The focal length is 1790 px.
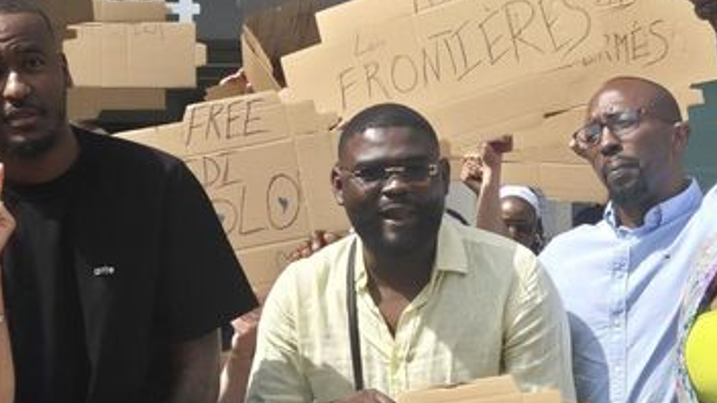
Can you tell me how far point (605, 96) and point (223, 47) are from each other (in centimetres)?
587

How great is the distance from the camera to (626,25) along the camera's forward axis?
5090mm

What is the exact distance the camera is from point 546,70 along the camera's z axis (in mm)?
5042

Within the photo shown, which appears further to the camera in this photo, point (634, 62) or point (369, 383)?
point (634, 62)

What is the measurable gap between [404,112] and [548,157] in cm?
201

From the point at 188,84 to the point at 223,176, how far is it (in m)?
1.30

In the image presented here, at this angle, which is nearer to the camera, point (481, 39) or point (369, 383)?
point (369, 383)

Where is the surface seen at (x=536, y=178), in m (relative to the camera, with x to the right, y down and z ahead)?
(0.57, -0.08, 5.78)

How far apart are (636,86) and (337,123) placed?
0.82 m

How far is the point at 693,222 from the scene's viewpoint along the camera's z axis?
4.53m

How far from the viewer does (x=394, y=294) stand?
3828 mm

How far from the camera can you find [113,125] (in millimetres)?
10873

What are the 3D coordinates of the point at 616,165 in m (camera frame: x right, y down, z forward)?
(0.66, -0.09, 4.63)

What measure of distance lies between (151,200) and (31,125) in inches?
11.6

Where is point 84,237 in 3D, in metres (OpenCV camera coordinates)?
(-0.54, 0.07, 3.50)

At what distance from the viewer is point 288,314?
3858mm

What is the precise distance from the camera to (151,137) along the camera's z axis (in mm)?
4545

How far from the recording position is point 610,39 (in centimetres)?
508

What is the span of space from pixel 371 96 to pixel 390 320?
132 centimetres

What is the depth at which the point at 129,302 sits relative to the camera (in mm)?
3485

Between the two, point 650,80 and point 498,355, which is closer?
point 498,355
